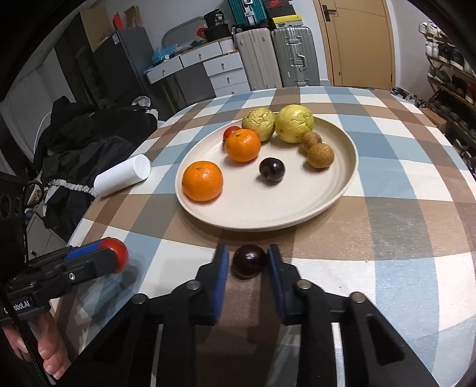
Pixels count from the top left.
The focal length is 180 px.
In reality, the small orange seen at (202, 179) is 4.1 cm wide.
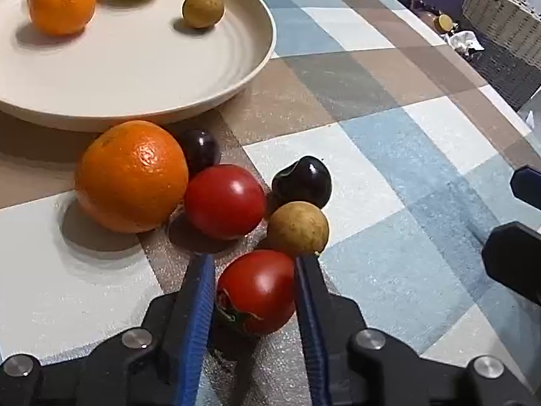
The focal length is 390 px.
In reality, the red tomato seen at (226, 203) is 2.9 cm wide.
